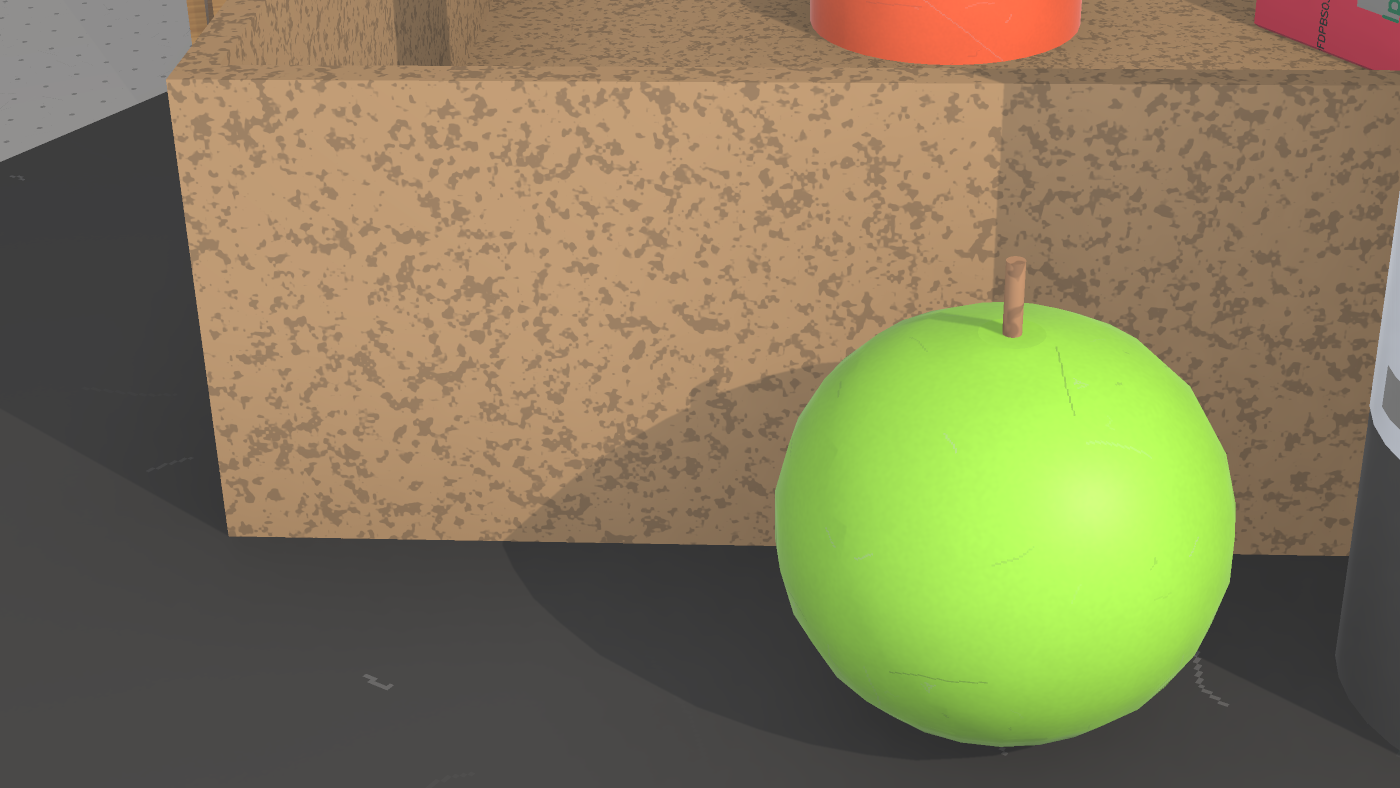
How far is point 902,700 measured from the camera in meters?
0.28

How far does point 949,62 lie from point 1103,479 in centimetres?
26.6

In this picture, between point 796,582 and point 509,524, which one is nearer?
point 796,582

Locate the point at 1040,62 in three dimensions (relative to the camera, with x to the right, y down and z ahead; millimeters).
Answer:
(79, -77, 522)

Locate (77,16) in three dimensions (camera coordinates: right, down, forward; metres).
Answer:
(-0.790, -0.479, 2.855)

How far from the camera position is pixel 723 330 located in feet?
1.07

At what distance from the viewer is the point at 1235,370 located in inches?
12.82

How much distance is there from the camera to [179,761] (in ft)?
0.98

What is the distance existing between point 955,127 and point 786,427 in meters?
0.05

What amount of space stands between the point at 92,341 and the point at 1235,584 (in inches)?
8.20

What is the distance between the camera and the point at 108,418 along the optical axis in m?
0.38

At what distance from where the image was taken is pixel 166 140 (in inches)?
19.54

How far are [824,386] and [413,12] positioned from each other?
0.658ft

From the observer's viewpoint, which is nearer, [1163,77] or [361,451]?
[1163,77]

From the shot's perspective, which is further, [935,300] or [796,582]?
[935,300]

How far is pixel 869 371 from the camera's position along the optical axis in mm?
286

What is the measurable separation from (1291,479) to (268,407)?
15.3 centimetres

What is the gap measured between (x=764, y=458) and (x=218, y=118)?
3.69 inches

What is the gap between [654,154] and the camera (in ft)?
1.03

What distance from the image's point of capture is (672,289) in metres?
0.33

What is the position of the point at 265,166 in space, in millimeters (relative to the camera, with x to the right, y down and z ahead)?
(-62, -32, 320)

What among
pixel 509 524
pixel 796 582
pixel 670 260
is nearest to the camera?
pixel 796 582

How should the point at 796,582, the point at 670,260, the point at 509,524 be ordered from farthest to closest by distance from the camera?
the point at 509,524 → the point at 670,260 → the point at 796,582
